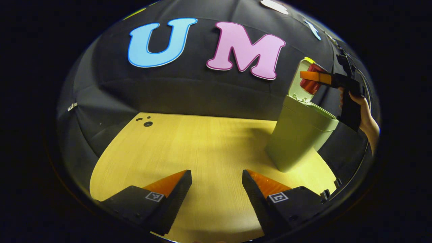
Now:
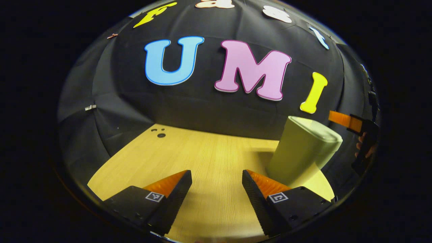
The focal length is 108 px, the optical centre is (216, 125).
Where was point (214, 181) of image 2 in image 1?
[218, 168]
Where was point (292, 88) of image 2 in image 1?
[285, 69]
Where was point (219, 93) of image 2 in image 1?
[211, 72]
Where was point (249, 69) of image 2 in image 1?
[243, 49]
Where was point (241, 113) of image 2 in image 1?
[234, 94]
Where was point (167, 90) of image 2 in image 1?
[153, 73]
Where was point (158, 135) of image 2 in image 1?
[144, 124]
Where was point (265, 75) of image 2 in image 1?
[259, 55]
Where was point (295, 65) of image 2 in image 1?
[289, 49]
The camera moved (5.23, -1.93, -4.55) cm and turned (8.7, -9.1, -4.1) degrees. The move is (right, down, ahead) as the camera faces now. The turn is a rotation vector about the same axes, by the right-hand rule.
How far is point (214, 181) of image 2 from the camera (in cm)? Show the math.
Match in image 1: (218, 168)
Lens distortion: too large to triangulate
Estimated depth ≈ 35.9 cm
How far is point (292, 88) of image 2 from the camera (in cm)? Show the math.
Match in image 1: (285, 69)
Lens distortion: too large to triangulate
Estimated depth ≈ 44.8 cm
